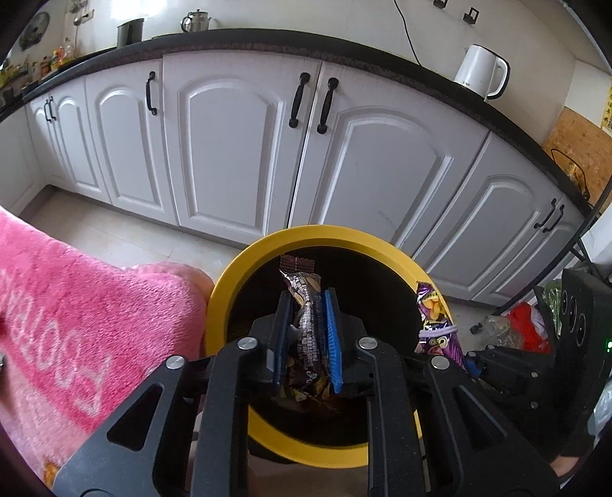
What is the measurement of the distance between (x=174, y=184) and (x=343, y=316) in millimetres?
720

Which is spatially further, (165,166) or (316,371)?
(165,166)

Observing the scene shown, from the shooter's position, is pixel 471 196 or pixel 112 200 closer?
pixel 471 196

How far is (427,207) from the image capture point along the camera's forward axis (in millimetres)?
547

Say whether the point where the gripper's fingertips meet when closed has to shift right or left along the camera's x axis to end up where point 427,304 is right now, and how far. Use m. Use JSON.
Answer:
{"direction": "right", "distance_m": 0.086}

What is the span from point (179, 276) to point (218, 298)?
0.04 meters

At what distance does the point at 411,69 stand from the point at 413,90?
0.05 metres

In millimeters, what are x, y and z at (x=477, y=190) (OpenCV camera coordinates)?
(435, -135, 473)

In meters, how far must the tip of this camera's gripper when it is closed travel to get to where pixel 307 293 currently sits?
0.02

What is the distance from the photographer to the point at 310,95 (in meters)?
0.41

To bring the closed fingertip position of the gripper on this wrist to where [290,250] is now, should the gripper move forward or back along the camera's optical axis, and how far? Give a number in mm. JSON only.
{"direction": "forward", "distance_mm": 150}

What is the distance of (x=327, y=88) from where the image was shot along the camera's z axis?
0.39m

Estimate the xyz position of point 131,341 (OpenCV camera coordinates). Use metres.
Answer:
(-0.118, 0.066, 0.117)

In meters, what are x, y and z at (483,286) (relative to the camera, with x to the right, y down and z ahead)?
(0.693, 0.168, 0.718)

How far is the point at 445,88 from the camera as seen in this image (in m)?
0.32

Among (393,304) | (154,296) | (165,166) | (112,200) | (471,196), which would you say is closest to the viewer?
(154,296)

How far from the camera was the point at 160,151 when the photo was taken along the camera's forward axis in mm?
554

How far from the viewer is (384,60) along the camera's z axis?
316mm

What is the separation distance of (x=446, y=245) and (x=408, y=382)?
2.227 feet

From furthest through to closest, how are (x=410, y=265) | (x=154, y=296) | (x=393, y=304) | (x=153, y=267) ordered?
(x=393, y=304) → (x=410, y=265) → (x=153, y=267) → (x=154, y=296)

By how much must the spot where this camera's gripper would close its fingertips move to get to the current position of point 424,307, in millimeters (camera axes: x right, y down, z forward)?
(84, 11, 17)

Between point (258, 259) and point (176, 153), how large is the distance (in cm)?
51.1

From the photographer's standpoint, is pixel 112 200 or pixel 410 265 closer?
pixel 410 265

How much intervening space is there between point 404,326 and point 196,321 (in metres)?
0.27

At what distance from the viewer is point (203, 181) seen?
61.6 centimetres

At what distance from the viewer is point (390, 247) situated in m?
0.30

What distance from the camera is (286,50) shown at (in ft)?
1.11
